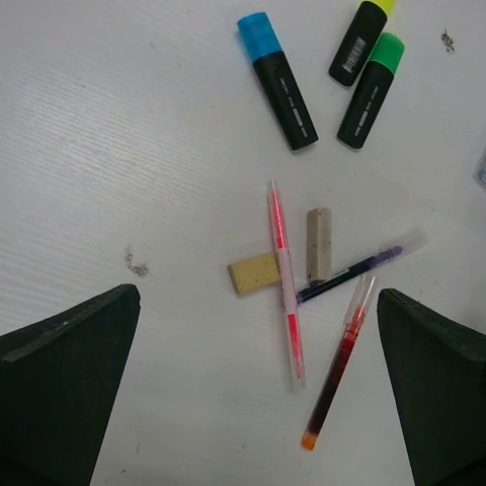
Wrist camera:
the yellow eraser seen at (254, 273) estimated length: 3 cm.
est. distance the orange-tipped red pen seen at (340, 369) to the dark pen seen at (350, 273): 7 cm.
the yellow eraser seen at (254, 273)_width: 2 cm.
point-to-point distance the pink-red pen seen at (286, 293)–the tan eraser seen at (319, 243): 4 cm.
